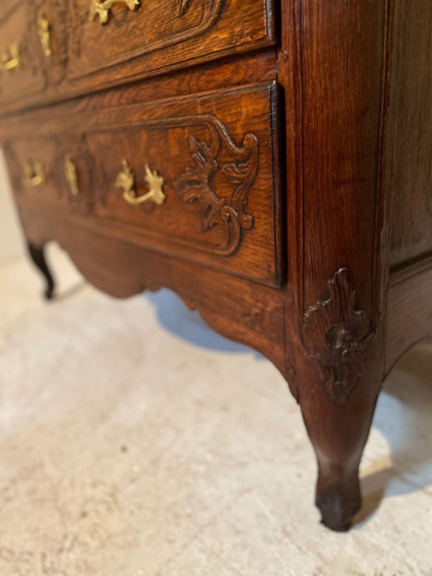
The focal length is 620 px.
Measured from the camera, the closer of the spot at (377, 147) and the carved foot at (42, 268) is the spot at (377, 147).
The z-distance from the camera to the carved shell motif at (338, 337) is 0.631 meters.
The real-world distance between the carved foot at (42, 268) and the cabriole leg at (338, 439) is approximately 1.018 meters.
The estimated depth of the cabriole leg at (338, 439) from the camera is 0.683 meters.
